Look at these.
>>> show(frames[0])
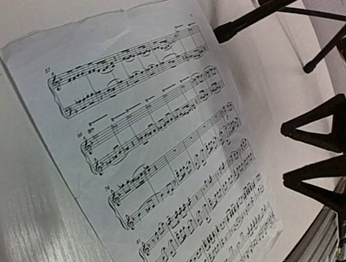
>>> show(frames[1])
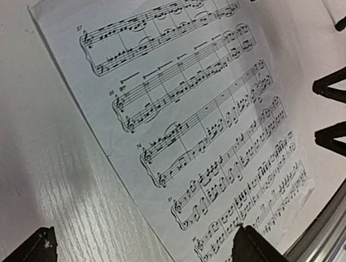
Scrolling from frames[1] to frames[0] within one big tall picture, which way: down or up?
up
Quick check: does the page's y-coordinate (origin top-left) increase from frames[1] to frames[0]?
yes
